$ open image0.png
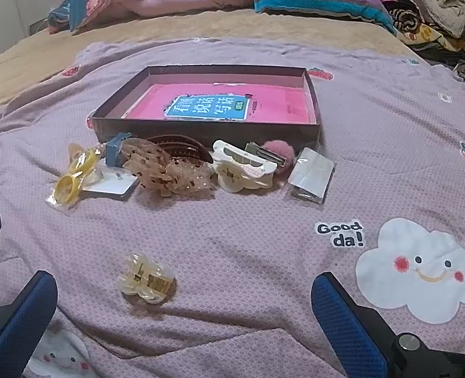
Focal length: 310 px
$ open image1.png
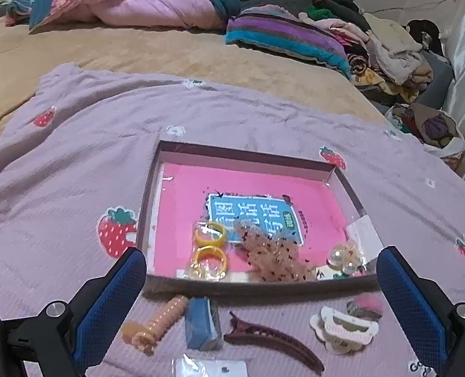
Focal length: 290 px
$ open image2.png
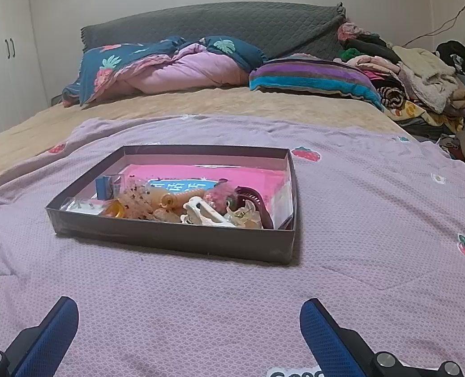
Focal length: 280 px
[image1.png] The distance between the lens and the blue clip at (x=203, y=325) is 23.0 centimeters.
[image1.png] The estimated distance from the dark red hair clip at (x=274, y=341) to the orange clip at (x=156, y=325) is 11.1 centimeters.
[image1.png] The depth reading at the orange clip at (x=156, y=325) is 23.3 centimeters.
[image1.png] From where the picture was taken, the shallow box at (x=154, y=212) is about 35.4 centimeters away.
